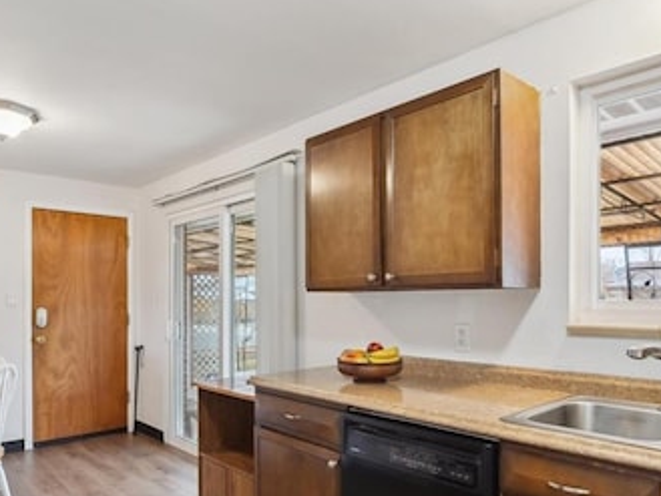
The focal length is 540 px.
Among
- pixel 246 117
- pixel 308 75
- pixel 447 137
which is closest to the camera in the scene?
pixel 447 137

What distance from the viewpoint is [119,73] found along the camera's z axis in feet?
8.83

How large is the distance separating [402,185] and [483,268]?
51cm

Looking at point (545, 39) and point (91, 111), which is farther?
point (91, 111)

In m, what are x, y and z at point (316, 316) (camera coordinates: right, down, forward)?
(-0.09, 0.42, 3.17)

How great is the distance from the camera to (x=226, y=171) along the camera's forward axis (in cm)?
402

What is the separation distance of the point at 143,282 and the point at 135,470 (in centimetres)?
185

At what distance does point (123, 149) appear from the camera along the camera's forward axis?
394 cm

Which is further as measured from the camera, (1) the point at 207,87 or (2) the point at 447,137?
(1) the point at 207,87

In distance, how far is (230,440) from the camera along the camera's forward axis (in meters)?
2.94

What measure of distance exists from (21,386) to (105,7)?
3.45 metres

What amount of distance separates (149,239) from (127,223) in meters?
0.30

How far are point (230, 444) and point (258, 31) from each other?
2.11 m

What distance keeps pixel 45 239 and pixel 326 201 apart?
10.3ft

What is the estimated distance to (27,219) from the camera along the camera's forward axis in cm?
450

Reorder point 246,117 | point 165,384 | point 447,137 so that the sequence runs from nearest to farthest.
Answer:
point 447,137
point 246,117
point 165,384

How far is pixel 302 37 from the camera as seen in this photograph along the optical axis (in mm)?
2378

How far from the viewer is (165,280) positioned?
4683 mm

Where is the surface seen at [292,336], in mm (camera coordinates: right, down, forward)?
(-233, 545, 3198)

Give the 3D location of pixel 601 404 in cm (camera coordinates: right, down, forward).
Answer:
(92, 54, 179)

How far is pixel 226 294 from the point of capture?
4.03 meters

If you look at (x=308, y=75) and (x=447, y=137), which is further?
(x=308, y=75)

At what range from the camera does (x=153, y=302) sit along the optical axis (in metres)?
4.83
